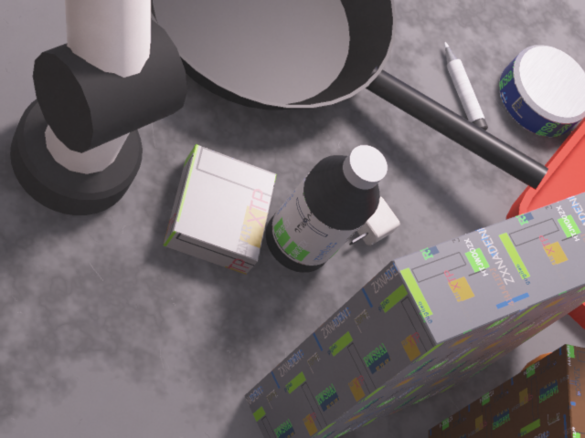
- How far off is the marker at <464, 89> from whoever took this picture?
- The camera is 1.172 meters from the marker at <464, 89>.
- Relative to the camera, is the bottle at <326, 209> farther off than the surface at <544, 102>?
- no
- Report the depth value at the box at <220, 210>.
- I'd say 0.998 meters.
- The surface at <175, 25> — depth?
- I'd estimate 1.090 meters.
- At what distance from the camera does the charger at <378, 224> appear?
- That's 1.059 meters.
